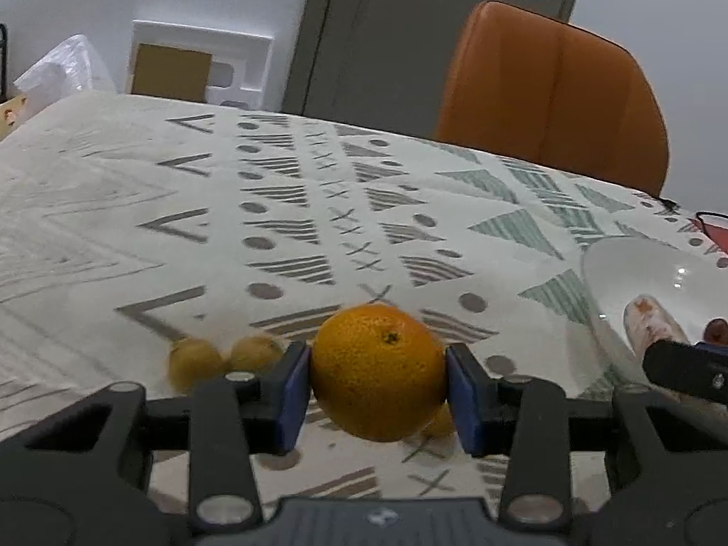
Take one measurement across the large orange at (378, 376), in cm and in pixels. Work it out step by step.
Actual size ≈ 3.8 cm
Edges: (378, 304), (378, 440)
Size in pixels = 440 − 304 = 136 px
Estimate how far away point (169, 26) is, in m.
1.47
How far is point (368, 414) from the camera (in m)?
0.13
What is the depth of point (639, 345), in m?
0.20
